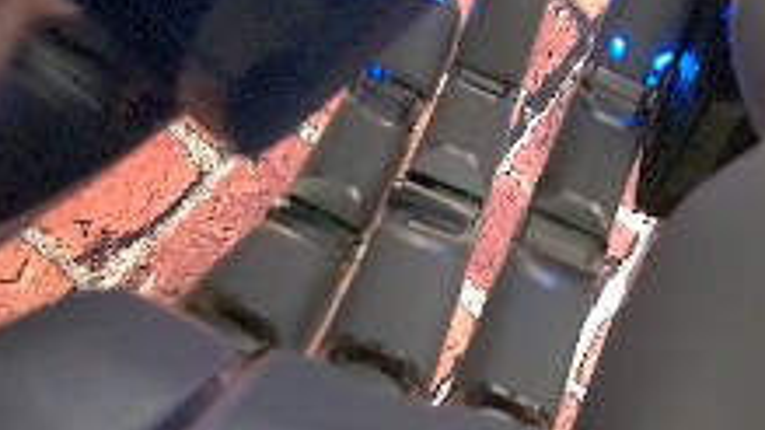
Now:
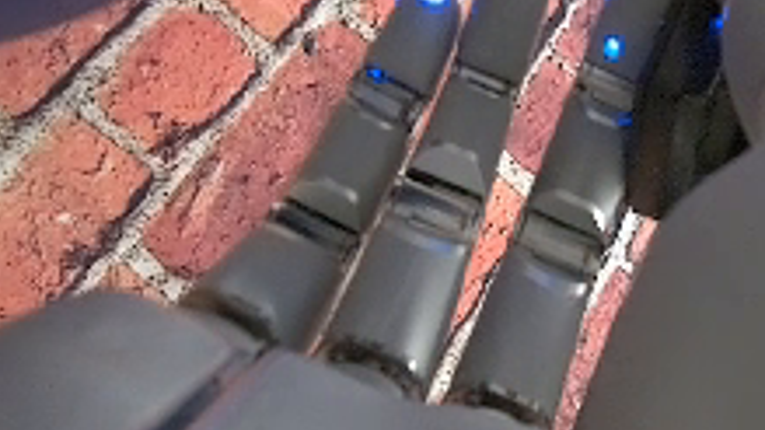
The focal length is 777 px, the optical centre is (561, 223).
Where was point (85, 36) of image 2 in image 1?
hidden
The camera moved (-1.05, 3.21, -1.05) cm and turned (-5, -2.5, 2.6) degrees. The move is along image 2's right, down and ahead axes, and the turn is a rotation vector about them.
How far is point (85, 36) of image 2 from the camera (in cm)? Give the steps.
Same point in image 1: hidden, so can't triangulate
Estimated depth ≈ 45.3 cm
